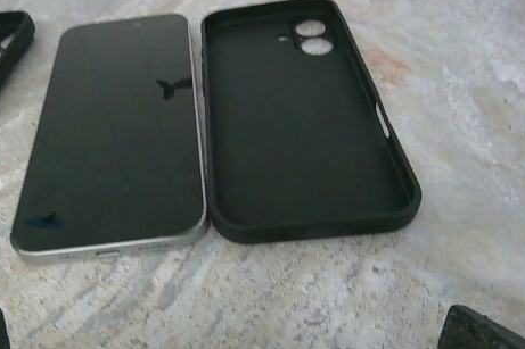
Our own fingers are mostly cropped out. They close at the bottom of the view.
the black case at (305,164) lateral side vs the fingertips:
right
the phone at (113,183) left or right of hand:
left
forward gap from fingertips along the approach axis to the black case at (305,164) (mm):
89
